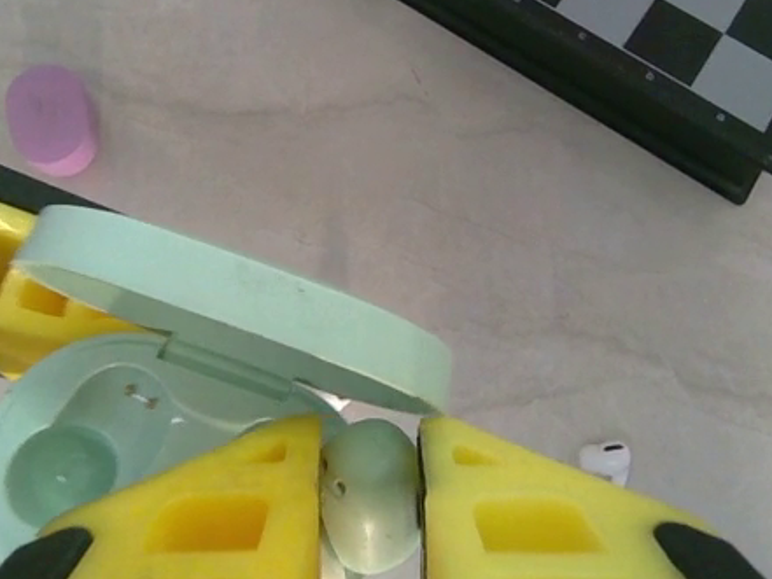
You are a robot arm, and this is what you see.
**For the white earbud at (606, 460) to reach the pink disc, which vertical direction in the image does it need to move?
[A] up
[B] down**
A

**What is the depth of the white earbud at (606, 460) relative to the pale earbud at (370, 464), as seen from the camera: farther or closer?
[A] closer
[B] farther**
B

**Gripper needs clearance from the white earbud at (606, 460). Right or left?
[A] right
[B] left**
B

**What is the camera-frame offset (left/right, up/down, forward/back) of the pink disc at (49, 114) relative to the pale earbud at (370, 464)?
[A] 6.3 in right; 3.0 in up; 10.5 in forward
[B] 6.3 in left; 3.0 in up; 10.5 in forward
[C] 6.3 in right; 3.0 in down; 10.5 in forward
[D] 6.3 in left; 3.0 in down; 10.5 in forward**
B

